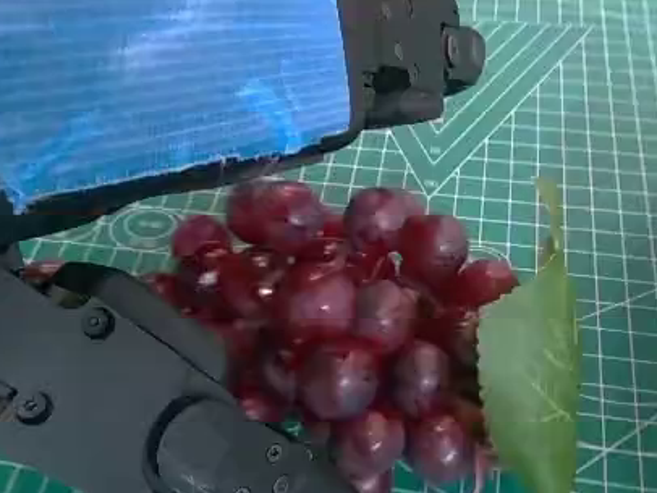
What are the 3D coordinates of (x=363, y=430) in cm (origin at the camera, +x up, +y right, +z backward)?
(-4.1, 0.8, -13.9)

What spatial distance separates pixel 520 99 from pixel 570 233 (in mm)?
72

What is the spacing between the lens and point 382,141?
25.0 cm

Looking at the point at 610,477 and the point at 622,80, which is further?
the point at 622,80

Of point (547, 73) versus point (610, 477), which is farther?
point (547, 73)

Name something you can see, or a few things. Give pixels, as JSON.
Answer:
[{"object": "green leaf", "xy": [533, 372]}, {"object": "grapes", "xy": [348, 340]}]

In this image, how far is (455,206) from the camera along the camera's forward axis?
0.744 ft

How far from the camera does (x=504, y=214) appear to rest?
223 mm

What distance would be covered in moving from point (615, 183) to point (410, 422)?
0.14 metres

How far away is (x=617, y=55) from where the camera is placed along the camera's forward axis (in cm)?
27.5

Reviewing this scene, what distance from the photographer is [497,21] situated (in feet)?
0.97

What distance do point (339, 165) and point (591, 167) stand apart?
3.74 inches

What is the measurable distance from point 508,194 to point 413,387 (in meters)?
0.11

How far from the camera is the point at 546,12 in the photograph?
29.9cm

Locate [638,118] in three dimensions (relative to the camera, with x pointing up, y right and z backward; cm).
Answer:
(5.1, 12.4, -24.9)

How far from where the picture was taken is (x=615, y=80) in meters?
0.27

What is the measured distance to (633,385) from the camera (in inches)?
7.03
